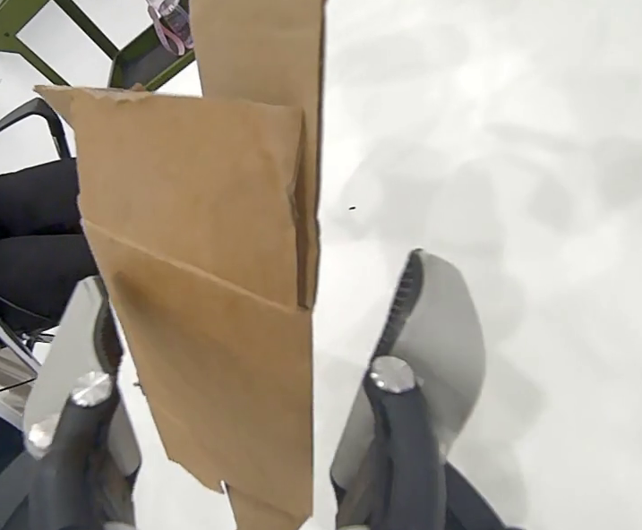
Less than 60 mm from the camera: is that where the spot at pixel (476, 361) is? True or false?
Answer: false
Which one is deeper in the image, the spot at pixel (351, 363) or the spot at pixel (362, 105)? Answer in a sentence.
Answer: The spot at pixel (362, 105) is the farther one.
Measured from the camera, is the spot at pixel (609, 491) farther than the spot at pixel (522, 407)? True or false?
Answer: false
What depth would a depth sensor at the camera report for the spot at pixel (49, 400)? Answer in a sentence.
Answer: It's 78 mm away.
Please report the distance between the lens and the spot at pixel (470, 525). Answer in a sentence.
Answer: It's roughly 73 mm from the lens.
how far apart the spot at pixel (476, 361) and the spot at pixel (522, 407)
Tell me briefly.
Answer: Estimated: 163 mm.
